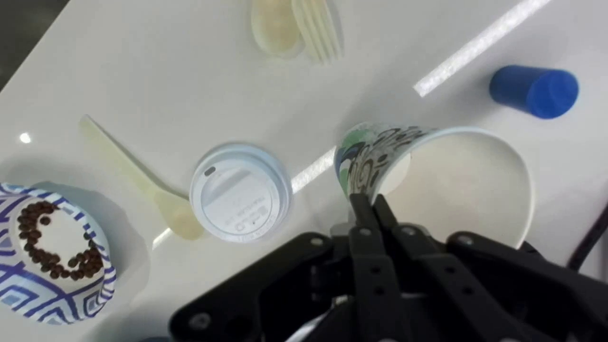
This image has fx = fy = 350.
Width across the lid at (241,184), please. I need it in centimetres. Looks like 8.8 centimetres.
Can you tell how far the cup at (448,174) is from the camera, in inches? About 8.6 inches from the camera.
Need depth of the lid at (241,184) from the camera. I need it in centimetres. About 29.9 centimetres.
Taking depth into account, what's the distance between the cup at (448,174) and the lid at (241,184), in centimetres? Roughly 16.6 centimetres in a straight line.
